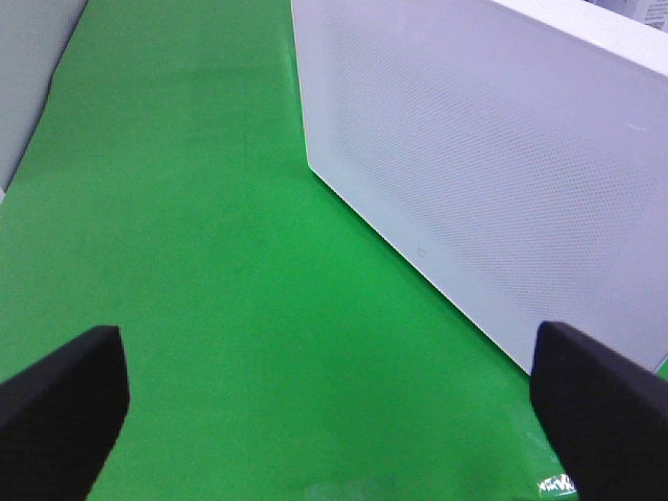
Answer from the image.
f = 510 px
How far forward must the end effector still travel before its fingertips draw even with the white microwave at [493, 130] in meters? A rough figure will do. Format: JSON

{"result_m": 0.17}

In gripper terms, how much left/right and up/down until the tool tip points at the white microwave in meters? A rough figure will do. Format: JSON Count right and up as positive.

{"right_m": 0.09, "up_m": 0.02}

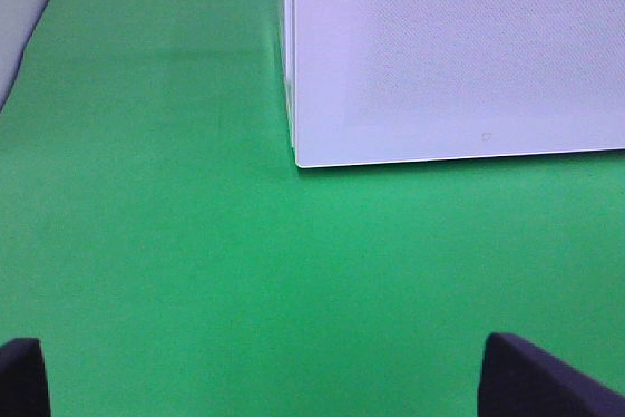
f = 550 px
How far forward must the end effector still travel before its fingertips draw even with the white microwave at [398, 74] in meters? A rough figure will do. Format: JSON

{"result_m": 0.39}

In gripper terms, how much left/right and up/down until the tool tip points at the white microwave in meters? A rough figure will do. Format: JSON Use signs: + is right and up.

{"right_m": 0.12, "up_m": 0.03}

